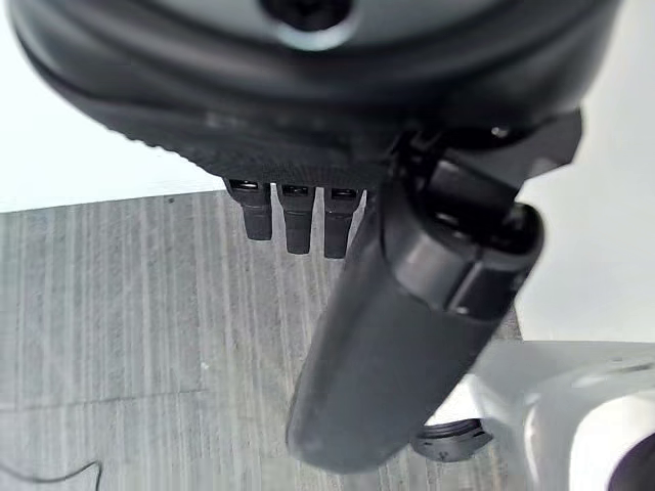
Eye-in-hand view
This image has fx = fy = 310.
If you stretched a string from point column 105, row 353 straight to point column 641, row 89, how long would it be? 93.1 cm.
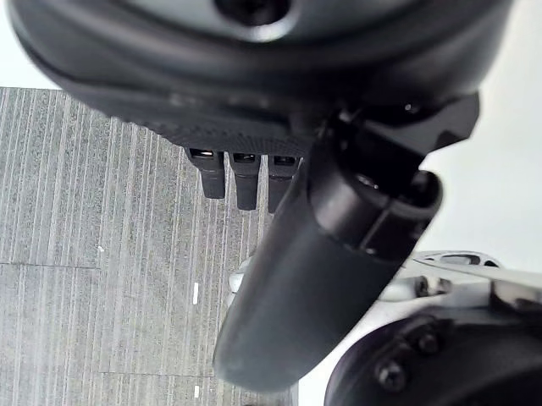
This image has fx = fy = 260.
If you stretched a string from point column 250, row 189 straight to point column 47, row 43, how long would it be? 10.1 cm.
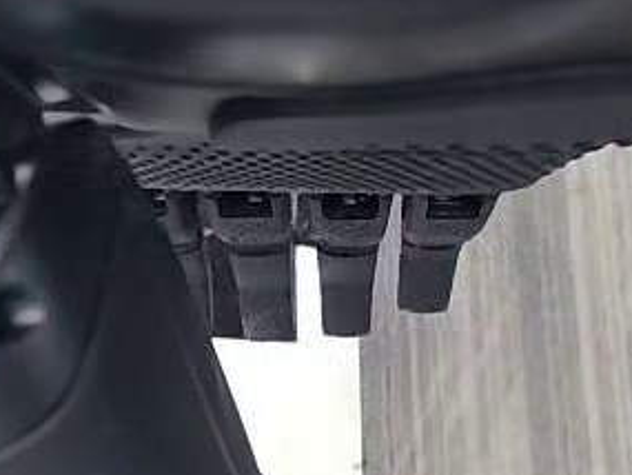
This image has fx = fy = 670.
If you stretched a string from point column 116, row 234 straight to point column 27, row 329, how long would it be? 1.2 cm.
